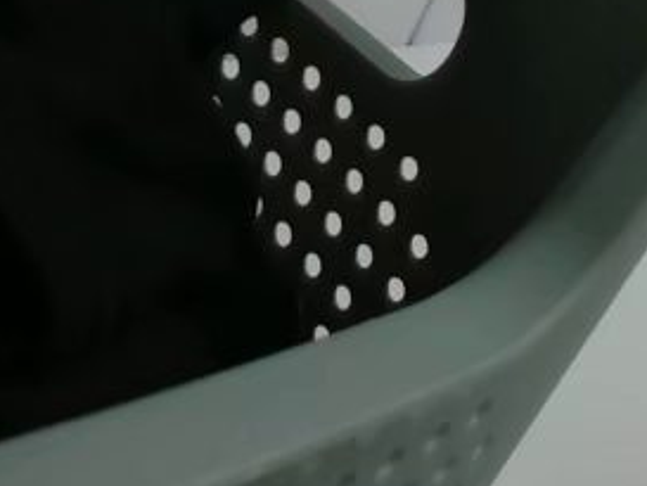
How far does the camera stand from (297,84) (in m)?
0.305

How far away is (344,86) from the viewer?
295mm

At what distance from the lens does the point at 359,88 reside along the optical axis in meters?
0.292

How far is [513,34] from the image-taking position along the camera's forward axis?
0.260 metres

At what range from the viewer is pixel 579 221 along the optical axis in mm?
164

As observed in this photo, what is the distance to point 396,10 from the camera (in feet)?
2.100

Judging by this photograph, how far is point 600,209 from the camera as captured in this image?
16.4 centimetres
